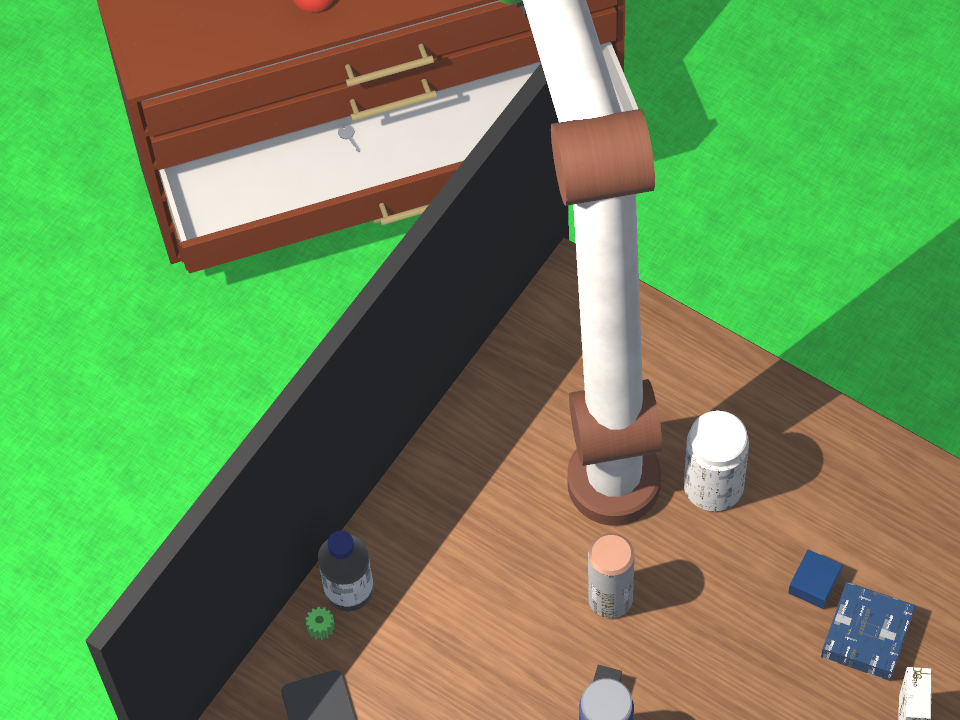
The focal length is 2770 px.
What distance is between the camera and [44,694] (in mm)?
4222

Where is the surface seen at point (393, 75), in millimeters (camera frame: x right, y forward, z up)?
(-134, 4282, 440)

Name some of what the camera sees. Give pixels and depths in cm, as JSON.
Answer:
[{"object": "box", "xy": [916, 694], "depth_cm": 311.5}, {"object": "block", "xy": [815, 579], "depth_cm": 325.6}]

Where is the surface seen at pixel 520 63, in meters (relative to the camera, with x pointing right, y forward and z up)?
(0.064, 4.363, 0.467)

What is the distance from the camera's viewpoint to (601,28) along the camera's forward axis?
14.269 feet

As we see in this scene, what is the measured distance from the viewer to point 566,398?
341.1 centimetres

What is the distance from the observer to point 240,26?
4.197m

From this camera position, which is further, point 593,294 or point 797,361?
point 797,361

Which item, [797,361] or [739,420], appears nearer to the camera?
[739,420]

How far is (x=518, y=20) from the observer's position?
13.974ft

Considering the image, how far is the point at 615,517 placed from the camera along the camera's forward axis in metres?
3.303

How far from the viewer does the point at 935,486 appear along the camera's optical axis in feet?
10.951

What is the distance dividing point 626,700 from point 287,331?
155.8cm

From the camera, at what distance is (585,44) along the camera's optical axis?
2.921 meters

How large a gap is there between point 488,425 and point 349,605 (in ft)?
0.967

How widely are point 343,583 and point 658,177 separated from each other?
5.193ft

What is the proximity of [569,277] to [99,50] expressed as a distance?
156.1 centimetres

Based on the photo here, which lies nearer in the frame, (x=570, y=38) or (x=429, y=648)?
(x=570, y=38)
